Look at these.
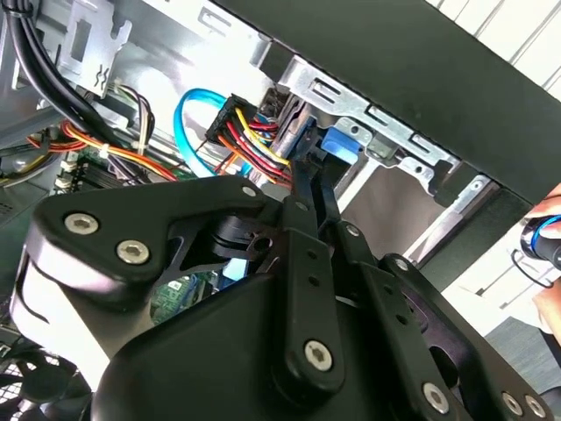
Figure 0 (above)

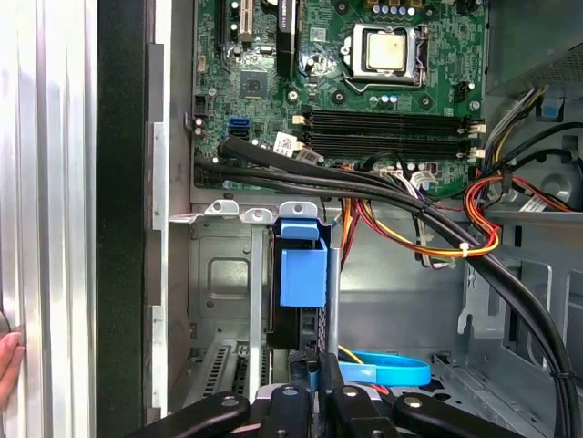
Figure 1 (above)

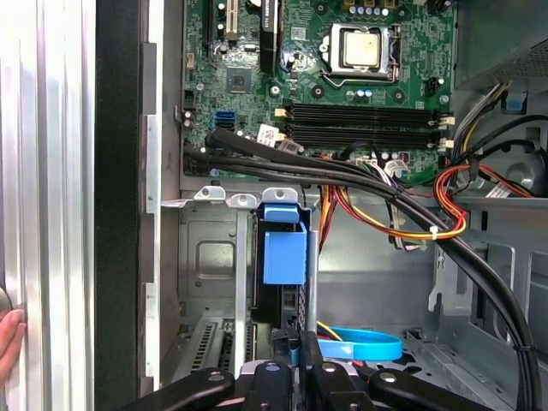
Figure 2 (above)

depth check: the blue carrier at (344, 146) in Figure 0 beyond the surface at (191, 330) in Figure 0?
yes
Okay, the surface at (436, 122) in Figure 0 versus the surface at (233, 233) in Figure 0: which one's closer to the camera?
surface at (233, 233) in Figure 0
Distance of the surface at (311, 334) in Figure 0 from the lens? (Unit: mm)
69
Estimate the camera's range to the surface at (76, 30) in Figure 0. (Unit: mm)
222
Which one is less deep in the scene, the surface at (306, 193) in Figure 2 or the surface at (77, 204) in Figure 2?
surface at (306, 193) in Figure 2
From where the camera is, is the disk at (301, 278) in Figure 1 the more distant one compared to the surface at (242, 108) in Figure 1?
no
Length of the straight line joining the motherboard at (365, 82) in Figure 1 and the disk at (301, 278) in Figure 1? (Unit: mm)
208
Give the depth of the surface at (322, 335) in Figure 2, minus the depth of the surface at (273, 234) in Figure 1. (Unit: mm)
55
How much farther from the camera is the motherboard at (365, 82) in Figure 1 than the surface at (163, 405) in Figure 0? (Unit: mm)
250
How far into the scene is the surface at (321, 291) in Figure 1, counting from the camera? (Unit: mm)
165
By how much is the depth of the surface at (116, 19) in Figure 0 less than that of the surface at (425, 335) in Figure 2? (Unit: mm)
113
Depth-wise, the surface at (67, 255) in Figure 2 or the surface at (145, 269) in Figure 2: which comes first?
surface at (145, 269) in Figure 2
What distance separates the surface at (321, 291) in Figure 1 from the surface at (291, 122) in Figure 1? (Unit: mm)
178
